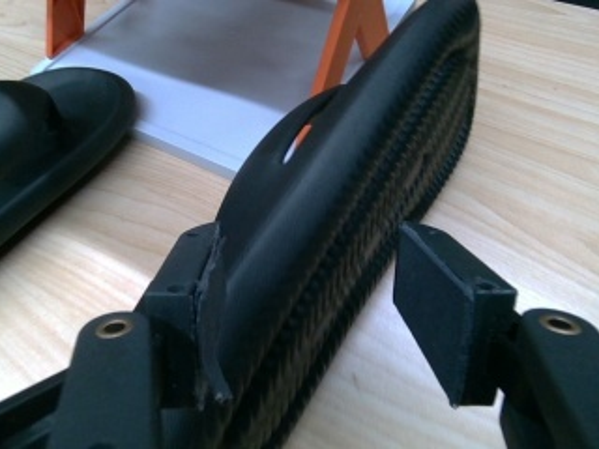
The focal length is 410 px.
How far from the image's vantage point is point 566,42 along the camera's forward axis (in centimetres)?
32.9

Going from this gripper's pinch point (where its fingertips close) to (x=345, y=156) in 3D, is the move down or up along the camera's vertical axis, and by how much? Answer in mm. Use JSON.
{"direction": "up", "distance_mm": 32}

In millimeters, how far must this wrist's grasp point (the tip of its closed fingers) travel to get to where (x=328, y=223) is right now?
37

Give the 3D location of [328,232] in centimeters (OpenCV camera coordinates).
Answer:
(1.0, 0.3, 14.9)

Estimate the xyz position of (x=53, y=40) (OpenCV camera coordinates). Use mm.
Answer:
(-201, -151, 319)

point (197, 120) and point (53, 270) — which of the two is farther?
point (197, 120)

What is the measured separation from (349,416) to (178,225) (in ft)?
0.461

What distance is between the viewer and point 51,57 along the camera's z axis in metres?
0.325

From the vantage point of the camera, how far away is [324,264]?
15.7 centimetres

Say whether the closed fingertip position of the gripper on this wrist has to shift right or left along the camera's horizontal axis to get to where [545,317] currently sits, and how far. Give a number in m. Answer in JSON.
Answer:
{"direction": "right", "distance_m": 0.039}

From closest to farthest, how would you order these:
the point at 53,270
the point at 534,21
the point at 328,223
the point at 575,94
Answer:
the point at 328,223, the point at 53,270, the point at 575,94, the point at 534,21

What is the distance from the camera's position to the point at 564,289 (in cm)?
21.8

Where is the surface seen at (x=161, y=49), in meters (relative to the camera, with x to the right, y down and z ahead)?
(-0.114, -0.145, 0.330)

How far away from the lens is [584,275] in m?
0.222

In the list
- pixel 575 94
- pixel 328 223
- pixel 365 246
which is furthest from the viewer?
pixel 575 94

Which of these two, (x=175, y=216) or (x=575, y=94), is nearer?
(x=175, y=216)

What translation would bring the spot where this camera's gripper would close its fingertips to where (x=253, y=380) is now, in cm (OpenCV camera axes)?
(-1.8, 4.8, 2.8)

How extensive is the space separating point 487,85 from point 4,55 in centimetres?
39.8

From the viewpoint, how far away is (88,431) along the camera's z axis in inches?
1.83

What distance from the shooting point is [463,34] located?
0.201 m

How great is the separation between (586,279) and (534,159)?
8.3 centimetres

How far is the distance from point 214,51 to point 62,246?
0.193 meters

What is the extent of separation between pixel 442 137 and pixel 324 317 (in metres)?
0.119

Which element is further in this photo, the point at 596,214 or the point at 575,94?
the point at 575,94

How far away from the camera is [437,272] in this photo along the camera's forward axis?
8.4cm

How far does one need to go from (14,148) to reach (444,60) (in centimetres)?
23.3

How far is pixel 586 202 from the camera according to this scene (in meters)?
0.246
